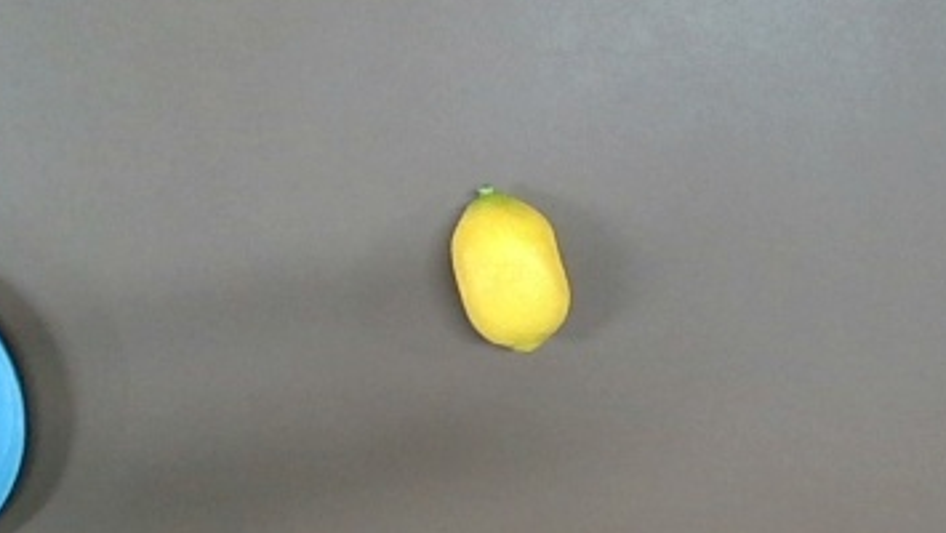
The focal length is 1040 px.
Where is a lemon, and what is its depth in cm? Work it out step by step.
Pixel: (507, 257)
Endpoints: (486, 186), (530, 349)
Apparent span = sqrt((530 - 486)**2 + (349 - 186)**2) = 169 px
Physical span ~ 9.3 cm
Depth = focal length * physical span / apparent span = 1040 * 9.3 / 169 = 57.2 cm
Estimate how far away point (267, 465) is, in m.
0.631
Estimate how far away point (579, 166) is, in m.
0.594
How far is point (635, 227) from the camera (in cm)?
60.1
